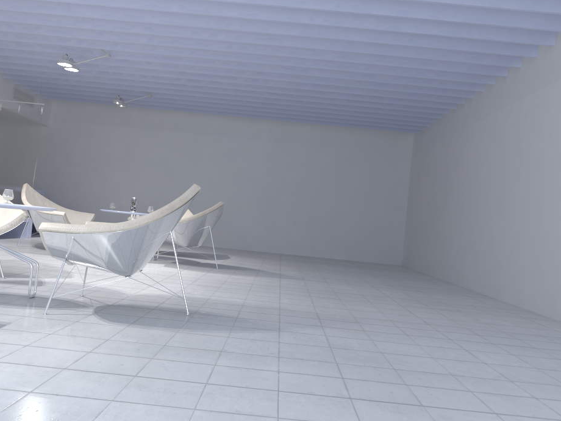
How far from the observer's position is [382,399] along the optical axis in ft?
6.23

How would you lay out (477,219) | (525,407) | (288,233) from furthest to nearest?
(288,233) → (477,219) → (525,407)

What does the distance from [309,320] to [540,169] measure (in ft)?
9.92

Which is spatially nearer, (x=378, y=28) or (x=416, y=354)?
(x=416, y=354)

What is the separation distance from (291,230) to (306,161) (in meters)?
1.36

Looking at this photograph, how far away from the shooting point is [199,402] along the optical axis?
5.51ft

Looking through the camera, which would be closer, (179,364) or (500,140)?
(179,364)

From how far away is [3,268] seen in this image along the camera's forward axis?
430cm

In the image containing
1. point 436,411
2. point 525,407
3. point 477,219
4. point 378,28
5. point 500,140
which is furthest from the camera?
point 477,219

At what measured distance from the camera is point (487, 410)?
1896 mm

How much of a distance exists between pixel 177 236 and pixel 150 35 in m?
2.30

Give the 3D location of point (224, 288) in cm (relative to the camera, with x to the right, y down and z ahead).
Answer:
(-46, 64, 441)

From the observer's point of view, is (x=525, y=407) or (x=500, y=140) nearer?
(x=525, y=407)

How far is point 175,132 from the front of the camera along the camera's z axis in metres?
10.4

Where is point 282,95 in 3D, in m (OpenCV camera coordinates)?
(0.03, -1.74, 8.19)

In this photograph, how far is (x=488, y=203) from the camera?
20.6ft

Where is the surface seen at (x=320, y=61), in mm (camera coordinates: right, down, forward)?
(474, -1773, 6443)

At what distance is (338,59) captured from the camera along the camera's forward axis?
609 centimetres

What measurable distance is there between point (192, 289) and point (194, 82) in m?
4.45

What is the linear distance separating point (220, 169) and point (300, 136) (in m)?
1.65

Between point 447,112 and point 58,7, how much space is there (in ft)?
18.1

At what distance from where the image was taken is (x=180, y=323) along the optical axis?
9.33 ft

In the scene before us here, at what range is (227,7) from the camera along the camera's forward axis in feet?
16.6
